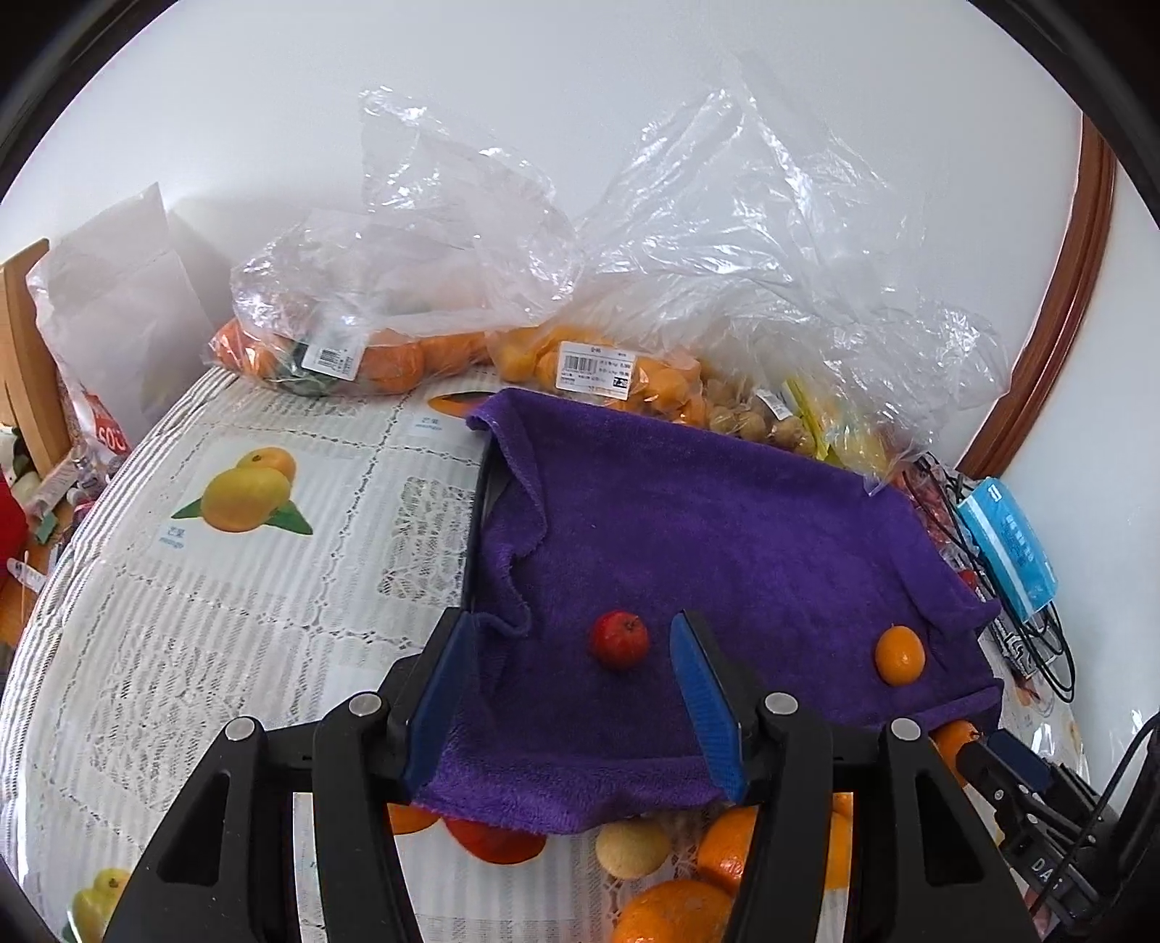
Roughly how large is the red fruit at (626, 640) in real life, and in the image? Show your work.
Actual size ~ 2.4 cm
Opposite edges: (589, 640), (649, 640)
Size in the image = 649 - 589 = 60 px
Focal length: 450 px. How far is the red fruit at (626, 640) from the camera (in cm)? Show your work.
Distance from the camera = focal length * actual size / size in the image = 450 * 2.4 / 60 = 18.0 cm
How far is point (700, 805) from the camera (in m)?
0.143
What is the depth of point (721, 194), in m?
0.158
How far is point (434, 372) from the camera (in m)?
0.302
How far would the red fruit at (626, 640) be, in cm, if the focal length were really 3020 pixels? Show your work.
Distance from the camera = focal length * actual size / size in the image = 3020 * 2.4 / 60 = 120.8 cm
